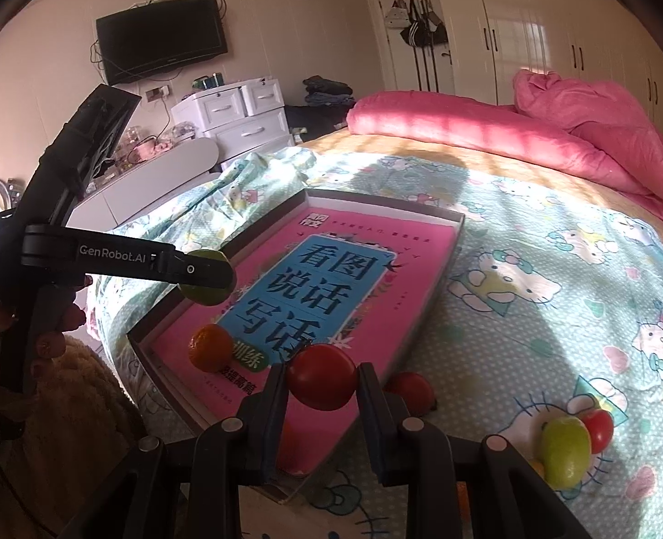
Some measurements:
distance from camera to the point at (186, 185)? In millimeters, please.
1153 millimeters
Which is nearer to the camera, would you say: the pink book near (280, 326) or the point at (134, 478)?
the point at (134, 478)
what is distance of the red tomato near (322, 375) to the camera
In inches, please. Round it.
4 inches
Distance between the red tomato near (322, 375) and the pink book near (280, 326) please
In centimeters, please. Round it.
14 centimeters
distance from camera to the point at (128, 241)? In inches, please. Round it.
4 inches
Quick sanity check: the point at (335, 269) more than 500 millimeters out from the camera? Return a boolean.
false
